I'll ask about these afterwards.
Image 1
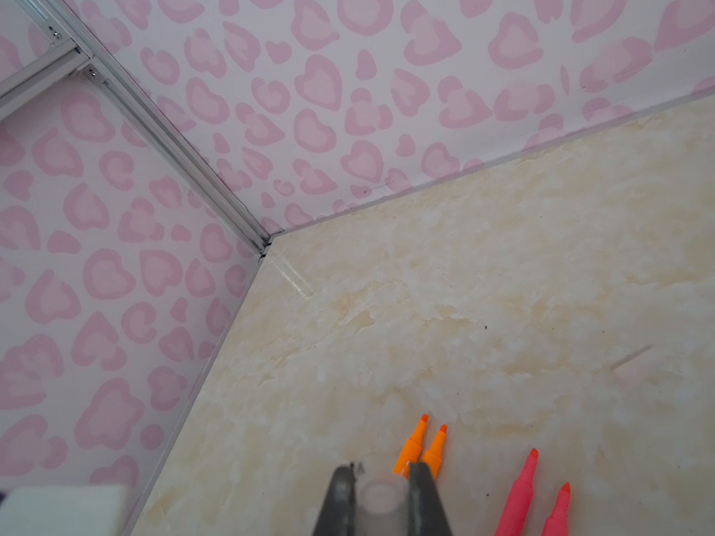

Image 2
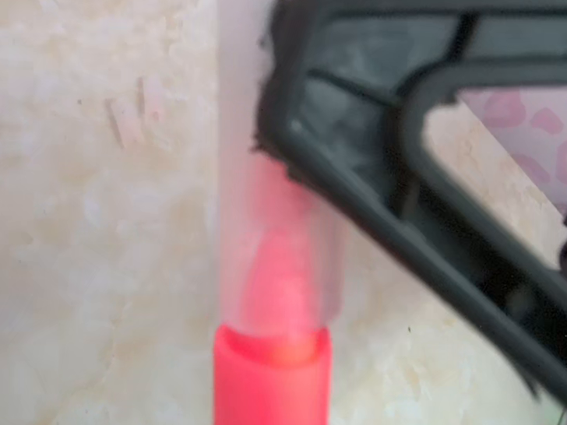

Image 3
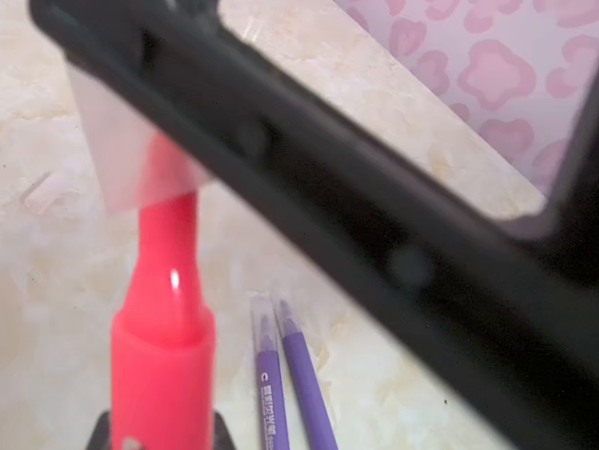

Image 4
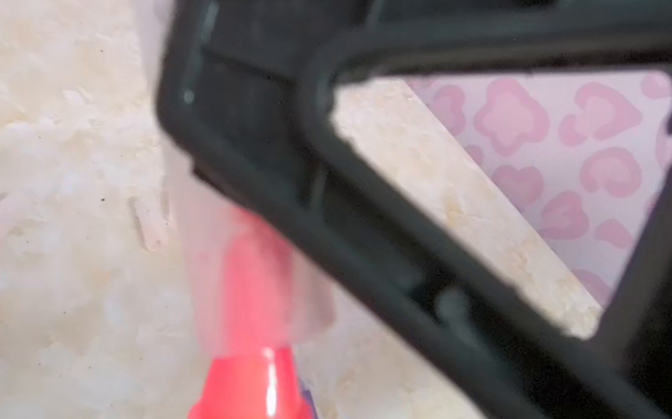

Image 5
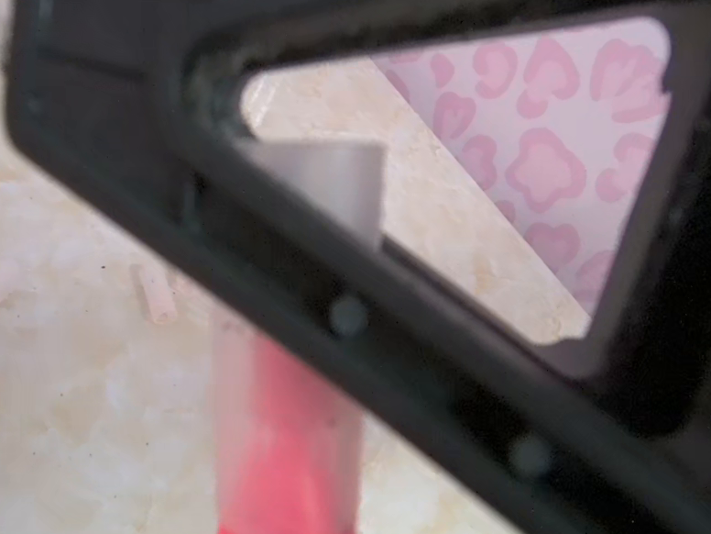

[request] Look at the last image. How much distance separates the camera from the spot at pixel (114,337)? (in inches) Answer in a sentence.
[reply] The camera sees the spot at pixel (114,337) at a depth of 13.3 inches.
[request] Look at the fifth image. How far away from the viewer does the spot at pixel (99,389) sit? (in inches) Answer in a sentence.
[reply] The z-distance from the camera to the spot at pixel (99,389) is 12.3 inches.
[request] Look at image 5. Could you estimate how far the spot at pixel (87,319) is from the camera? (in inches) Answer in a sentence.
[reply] The depth at the spot at pixel (87,319) is 13.2 inches.
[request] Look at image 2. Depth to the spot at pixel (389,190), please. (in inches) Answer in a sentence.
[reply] The spot at pixel (389,190) appears at a camera distance of 2.1 inches.
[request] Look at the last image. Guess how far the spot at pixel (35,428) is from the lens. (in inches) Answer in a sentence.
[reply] In camera coordinates, the spot at pixel (35,428) has a depth of 11.0 inches.
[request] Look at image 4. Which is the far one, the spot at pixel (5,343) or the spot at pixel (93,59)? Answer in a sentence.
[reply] Ranking the spot at pixel (5,343) and the spot at pixel (93,59) by depth, the farther comes out as the spot at pixel (93,59).
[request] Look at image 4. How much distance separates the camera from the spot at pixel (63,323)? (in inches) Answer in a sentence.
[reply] The distance from the camera to the spot at pixel (63,323) comes out to 11.9 inches.
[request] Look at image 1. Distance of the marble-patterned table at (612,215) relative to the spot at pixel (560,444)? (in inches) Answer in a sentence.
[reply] The vector from the spot at pixel (560,444) to the marble-patterned table at (612,215) has a length of 9.0 inches.
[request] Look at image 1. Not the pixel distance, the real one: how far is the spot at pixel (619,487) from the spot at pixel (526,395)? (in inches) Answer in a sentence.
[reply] The straight-line distance between the spot at pixel (619,487) and the spot at pixel (526,395) is 3.4 inches.
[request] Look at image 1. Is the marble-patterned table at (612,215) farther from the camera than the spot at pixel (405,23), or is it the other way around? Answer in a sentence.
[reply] Out of the marble-patterned table at (612,215) and the spot at pixel (405,23), the one further from the camera is the spot at pixel (405,23).
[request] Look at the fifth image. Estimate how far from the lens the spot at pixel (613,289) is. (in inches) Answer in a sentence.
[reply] In camera coordinates, the spot at pixel (613,289) has a depth of 2.8 inches.
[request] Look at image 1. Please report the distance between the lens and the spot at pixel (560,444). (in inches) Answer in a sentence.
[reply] The spot at pixel (560,444) sits 11.6 inches from the camera.
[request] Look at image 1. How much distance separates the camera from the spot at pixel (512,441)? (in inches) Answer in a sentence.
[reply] Seen from the camera, the spot at pixel (512,441) lies at a depth of 12.5 inches.
